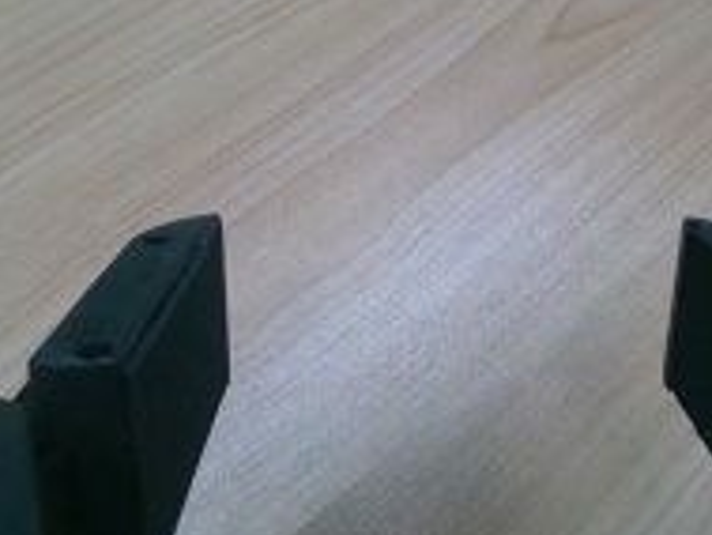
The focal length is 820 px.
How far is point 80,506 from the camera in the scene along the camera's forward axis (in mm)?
73

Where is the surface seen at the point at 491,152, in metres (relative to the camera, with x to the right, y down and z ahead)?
(0.028, -0.024, 0.166)

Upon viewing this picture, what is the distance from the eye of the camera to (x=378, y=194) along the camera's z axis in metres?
0.161

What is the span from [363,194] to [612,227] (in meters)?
0.048

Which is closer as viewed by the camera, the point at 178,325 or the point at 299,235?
the point at 178,325

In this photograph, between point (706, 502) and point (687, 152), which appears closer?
point (706, 502)

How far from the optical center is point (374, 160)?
166 mm

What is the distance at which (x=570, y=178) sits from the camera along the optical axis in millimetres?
161

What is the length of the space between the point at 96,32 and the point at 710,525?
16.4 centimetres

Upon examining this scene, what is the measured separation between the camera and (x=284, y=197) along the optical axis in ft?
0.530

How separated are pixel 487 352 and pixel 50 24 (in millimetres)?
132

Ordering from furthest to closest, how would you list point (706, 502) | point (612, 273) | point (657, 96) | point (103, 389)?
1. point (657, 96)
2. point (612, 273)
3. point (706, 502)
4. point (103, 389)

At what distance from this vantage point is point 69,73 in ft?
0.607

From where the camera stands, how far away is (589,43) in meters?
0.182

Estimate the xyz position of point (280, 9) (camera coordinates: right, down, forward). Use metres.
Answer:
(-0.018, -0.062, 0.194)

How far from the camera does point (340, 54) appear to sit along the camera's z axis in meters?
0.184

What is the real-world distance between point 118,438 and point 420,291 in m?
0.083

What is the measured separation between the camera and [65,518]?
0.073m

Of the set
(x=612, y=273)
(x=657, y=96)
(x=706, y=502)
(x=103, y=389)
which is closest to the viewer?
(x=103, y=389)

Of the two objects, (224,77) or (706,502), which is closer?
(706,502)

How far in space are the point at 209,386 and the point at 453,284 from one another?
6.4 centimetres

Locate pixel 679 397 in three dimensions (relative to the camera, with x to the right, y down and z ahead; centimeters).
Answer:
(3.9, 1.6, 9.8)

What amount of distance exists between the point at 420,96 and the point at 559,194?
38 mm
